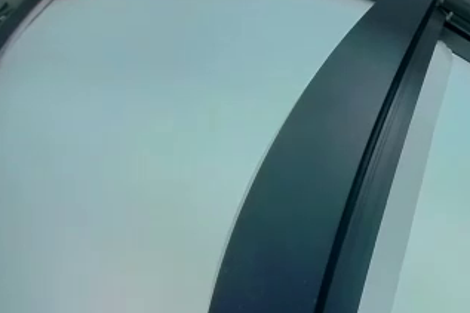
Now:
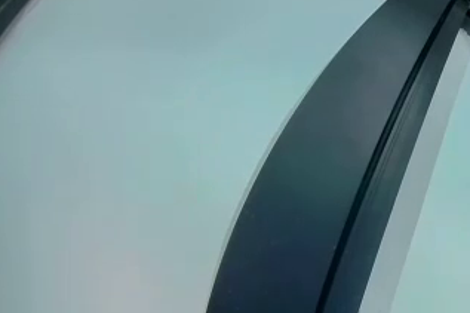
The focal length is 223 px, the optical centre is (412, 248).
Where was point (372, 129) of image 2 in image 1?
[351, 153]
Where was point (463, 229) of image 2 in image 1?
[454, 242]
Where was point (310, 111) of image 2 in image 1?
[284, 139]
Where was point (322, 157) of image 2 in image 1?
[298, 188]
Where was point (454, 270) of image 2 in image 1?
[448, 285]
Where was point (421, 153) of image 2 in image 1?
[408, 168]
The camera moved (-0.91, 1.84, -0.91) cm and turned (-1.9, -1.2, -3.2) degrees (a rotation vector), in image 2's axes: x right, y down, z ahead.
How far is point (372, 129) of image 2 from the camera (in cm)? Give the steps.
In image 1: (351, 153)
Lens distortion: too large to triangulate
Depth ≈ 20.2 cm
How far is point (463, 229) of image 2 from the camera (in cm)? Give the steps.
In image 1: (454, 242)
Lens distortion: small
With the camera's turn undone = (454, 242) rotated by (1.9, 1.2, 3.2) degrees = (459, 237)
Shift in y = 237 - 229 = 8 px, too small to triangulate
Depth ≈ 46.2 cm
